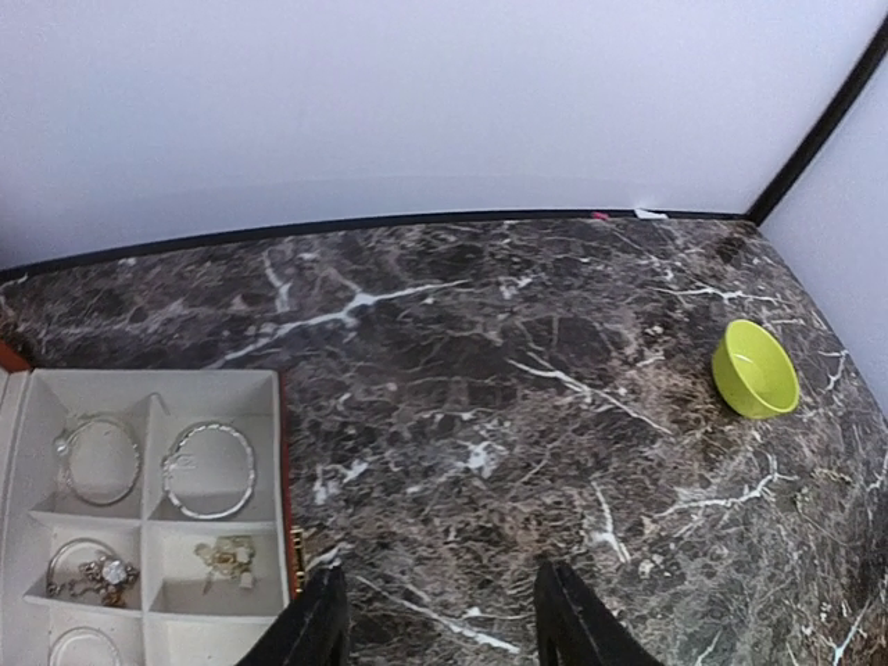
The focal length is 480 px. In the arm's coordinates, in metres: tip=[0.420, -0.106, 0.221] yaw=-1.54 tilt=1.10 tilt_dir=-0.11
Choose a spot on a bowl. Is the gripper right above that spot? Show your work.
Bowl: pixel (744, 385)
Where the gripper would land: (355, 627)
Gap right in the image ≈ 0.342 m
Gap up in the image ≈ 0.186 m
Image right, in the arm's axes = (cos(yaw), sin(yaw)) = (cos(-1.54), sin(-1.54)) = (0.031, -1.000)
Image up, in the arm's axes = (-sin(yaw), cos(yaw)) = (1.000, 0.031)
Move = gap right × image right + gap up × image up = 0.342 × (0.031, -1.000) + 0.186 × (1.000, 0.031) = (0.197, -0.336) m
Target = tip + move = (0.420, -0.106) + (0.197, -0.336) = (0.617, -0.442) m
Distance to move = √(0.197² + (-0.336)²) = 0.389 m
Lined up (within 0.02 m)? 0.389 ≥ 0.02, so no
